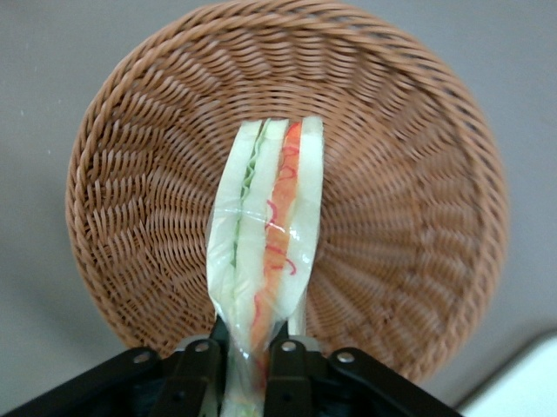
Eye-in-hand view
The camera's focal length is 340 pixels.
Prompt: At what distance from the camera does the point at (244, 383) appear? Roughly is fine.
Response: 12 cm

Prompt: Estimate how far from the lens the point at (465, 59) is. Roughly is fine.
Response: 23 cm

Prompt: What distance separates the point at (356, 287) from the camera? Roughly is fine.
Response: 27 cm

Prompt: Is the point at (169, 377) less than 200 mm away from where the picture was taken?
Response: Yes

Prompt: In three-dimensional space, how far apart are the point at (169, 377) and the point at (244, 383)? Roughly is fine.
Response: 4 cm

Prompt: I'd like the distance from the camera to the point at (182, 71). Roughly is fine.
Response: 22 cm

